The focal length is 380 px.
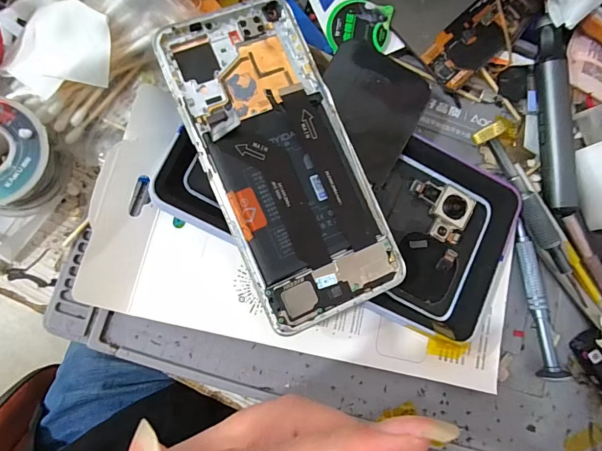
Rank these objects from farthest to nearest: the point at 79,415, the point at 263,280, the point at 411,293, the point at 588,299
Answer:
1. the point at 79,415
2. the point at 588,299
3. the point at 411,293
4. the point at 263,280

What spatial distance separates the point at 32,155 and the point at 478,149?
0.255m

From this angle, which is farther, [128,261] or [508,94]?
[508,94]

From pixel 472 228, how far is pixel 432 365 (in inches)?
3.19

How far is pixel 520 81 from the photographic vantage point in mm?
250

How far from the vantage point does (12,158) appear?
176mm

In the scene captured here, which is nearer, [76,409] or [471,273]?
[471,273]

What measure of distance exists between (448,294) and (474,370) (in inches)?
1.84

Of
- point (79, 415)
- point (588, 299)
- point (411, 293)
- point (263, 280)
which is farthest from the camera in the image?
point (79, 415)

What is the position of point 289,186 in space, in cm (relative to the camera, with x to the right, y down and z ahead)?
(-0.6, -1.9, 18.8)

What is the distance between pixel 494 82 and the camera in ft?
0.815

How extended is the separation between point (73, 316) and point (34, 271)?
0.033 m

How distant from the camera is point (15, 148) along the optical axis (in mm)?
177

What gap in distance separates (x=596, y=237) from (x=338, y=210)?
184 millimetres

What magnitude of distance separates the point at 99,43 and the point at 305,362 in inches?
7.82

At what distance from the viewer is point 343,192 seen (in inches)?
7.56

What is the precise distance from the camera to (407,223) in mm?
214

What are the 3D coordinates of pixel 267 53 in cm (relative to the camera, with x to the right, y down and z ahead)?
(-1.8, -9.2, 20.0)

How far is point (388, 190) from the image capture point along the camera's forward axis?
0.214m

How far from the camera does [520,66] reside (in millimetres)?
251

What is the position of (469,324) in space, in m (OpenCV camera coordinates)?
(0.090, 0.053, 0.208)

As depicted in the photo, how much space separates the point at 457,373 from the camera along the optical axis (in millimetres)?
218

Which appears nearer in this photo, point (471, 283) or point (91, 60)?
point (91, 60)
